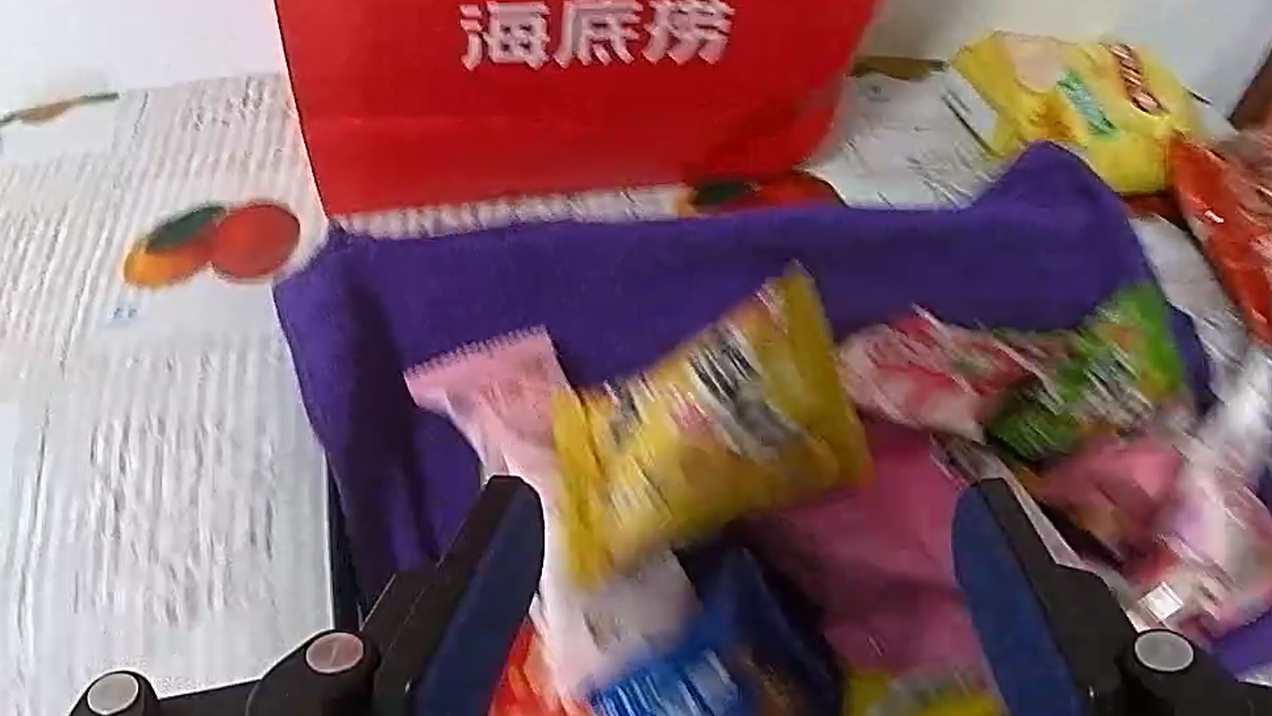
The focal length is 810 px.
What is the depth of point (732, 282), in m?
0.304
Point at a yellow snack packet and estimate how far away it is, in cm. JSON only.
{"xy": [735, 425], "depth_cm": 19.7}
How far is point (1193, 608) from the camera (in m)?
0.199
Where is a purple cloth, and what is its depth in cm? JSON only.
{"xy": [1042, 246], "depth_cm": 34.6}
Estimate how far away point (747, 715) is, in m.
0.185
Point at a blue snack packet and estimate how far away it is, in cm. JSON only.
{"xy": [735, 698], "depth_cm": 18.5}
